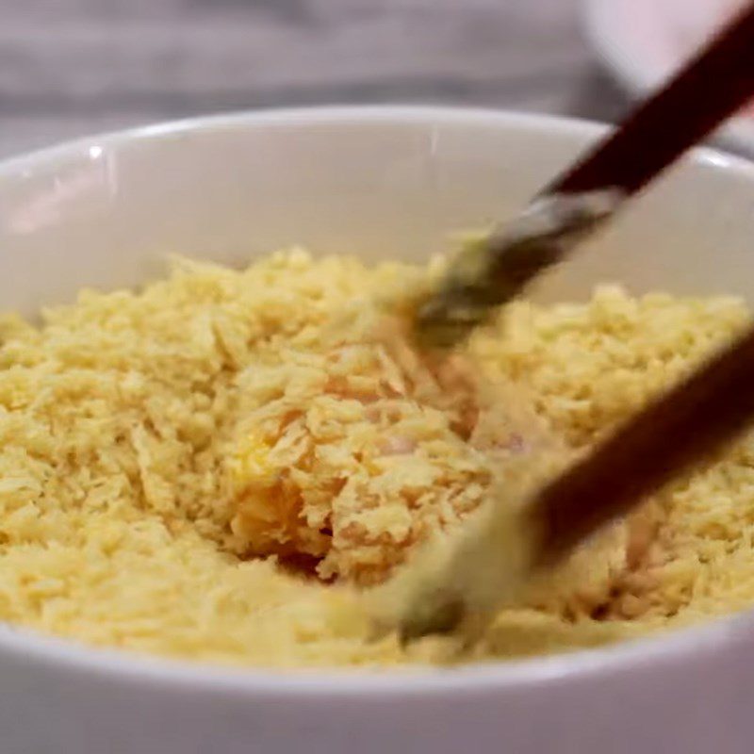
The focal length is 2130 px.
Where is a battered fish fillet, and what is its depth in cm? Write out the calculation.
Location: (383, 456)
Endpoints: (236, 453), (626, 527)
Apparent size = sqrt((626 - 236)**2 + (527 - 453)**2) = 397 px
Actual size ~ 8.0 cm
Depth = focal length * actual size / apparent size = 2130 * 8.0 / 397 = 42.9 cm
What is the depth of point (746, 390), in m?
0.332
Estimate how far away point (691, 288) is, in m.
0.495
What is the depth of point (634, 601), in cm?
40.4
